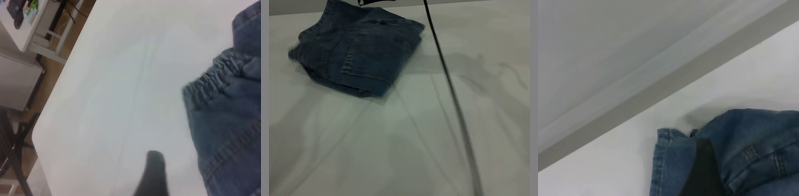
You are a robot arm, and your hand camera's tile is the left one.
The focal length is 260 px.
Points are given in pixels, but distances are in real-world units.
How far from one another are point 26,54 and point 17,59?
0.316m

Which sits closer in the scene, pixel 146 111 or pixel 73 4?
pixel 146 111

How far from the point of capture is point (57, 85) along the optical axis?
0.706 m

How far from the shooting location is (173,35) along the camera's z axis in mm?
421

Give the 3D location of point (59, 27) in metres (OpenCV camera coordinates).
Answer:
(-0.885, -0.873, 3.251)

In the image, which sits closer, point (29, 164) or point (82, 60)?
point (82, 60)

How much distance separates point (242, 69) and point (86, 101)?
35.2 cm

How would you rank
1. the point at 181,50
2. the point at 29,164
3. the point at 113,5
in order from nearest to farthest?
the point at 181,50 < the point at 113,5 < the point at 29,164

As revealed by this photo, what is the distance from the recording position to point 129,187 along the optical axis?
404mm

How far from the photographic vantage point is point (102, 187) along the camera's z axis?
1.486 feet

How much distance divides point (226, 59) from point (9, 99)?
10.779ft

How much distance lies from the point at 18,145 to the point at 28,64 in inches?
40.44

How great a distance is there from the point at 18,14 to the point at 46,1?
0.348 metres

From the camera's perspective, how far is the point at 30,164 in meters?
2.736

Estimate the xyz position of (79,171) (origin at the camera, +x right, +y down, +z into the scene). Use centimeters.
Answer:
(-10.2, 14.6, 51.9)

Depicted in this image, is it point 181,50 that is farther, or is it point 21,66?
point 21,66

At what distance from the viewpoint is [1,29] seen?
3055 millimetres

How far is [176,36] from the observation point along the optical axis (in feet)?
1.362

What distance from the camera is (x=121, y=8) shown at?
56.4 cm

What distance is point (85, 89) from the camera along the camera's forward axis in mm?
590

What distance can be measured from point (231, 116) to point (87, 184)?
0.310 meters

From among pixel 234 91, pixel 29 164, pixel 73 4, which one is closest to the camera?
pixel 234 91

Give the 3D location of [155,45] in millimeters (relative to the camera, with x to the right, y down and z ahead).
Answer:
(42, -90, 448)
